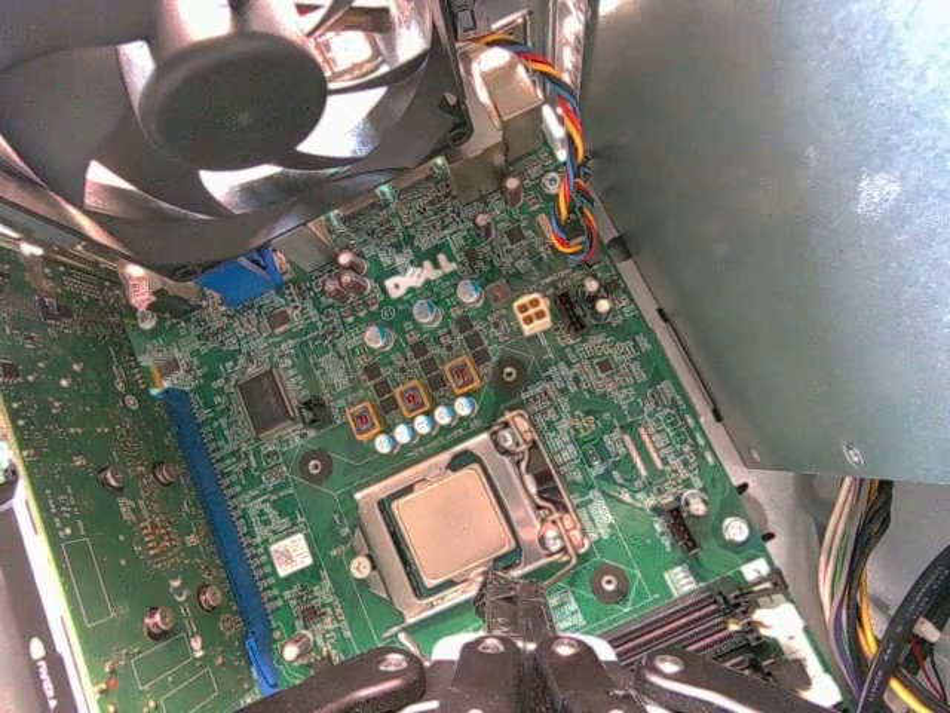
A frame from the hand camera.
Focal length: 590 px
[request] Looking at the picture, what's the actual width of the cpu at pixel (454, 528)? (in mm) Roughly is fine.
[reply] 34 millimeters.
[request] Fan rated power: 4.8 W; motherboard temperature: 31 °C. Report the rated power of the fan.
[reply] The fan's rated power is 4.8 W.
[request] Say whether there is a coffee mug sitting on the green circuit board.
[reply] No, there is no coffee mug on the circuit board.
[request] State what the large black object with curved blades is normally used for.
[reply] Moving air to cool the computer.
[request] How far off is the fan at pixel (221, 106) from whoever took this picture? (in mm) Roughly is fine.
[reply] 115 millimeters.
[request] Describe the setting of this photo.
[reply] It shows the inside of an open computer case with a green motherboard.
